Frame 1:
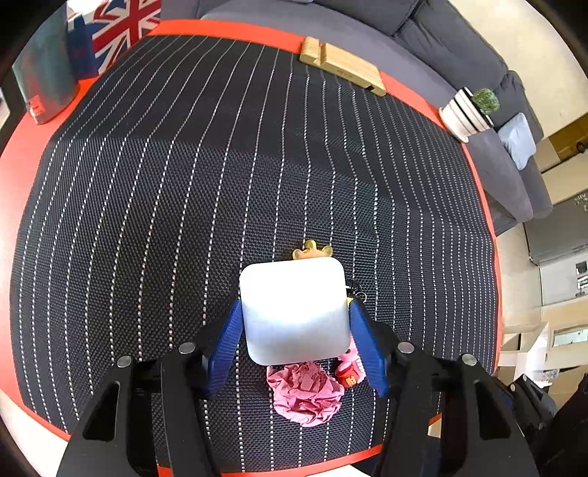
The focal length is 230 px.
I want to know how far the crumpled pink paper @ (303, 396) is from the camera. 10.0 cm.
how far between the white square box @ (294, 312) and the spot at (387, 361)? 5.4 cm.
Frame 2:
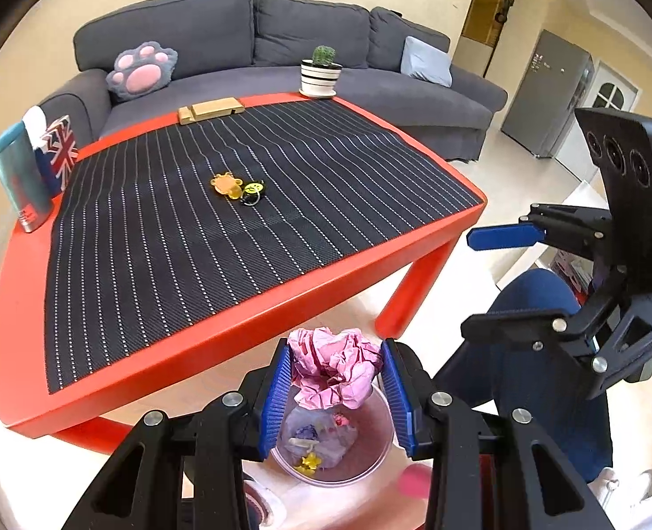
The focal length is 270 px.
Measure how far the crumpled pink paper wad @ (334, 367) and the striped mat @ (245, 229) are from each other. 19.3 cm.
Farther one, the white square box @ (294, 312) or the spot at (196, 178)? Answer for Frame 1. The spot at (196, 178).
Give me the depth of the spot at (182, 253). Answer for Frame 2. 22.8 cm.
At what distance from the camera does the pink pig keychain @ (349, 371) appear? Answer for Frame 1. 12.8 cm.
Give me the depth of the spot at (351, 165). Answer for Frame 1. 18.3 cm.
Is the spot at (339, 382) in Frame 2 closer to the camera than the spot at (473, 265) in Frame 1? Yep.
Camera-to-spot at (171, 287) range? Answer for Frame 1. 11.5 cm.
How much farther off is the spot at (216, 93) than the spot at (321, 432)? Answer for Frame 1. 3.8 cm.
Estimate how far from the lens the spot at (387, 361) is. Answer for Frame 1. 7.0 cm.
